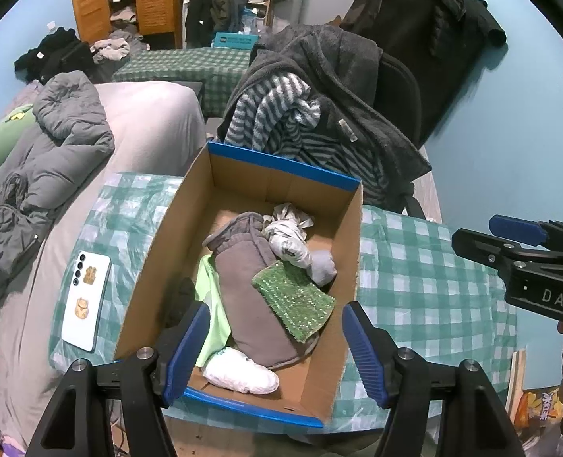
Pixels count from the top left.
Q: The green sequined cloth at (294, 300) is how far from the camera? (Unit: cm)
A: ~29.3 cm
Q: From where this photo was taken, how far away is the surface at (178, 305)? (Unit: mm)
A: ~281 mm
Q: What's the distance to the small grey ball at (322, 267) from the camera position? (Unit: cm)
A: ~31.1 cm
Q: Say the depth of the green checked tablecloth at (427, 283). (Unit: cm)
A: ~38.6 cm
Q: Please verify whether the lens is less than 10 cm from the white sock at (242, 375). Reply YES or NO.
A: NO
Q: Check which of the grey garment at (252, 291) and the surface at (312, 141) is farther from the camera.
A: the surface at (312, 141)
